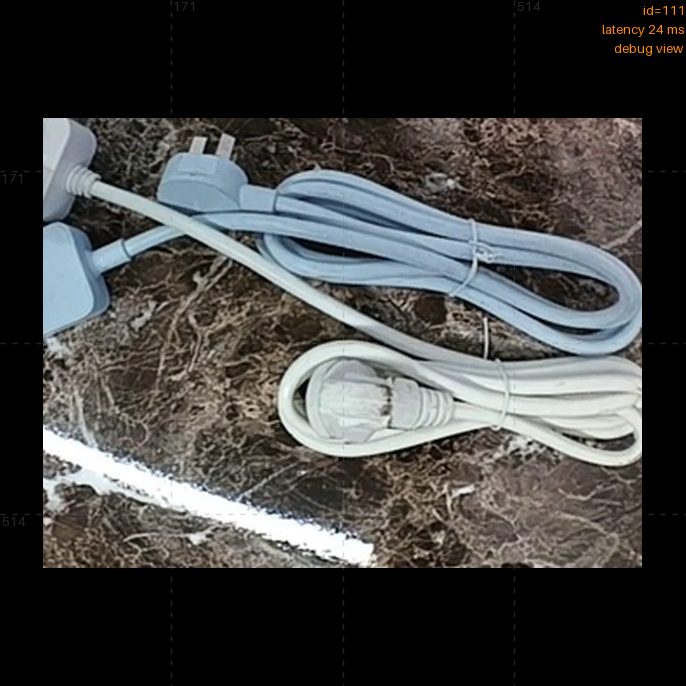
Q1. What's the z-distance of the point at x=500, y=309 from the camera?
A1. 0.254 m

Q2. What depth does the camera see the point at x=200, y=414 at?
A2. 0.265 m

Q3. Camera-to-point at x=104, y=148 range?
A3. 0.251 m

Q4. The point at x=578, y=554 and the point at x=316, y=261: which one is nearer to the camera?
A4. the point at x=316, y=261

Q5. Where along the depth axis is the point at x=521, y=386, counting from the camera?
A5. 0.246 m

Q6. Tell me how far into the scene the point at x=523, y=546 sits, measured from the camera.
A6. 0.280 m

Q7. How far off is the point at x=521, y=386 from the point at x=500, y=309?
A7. 0.034 m

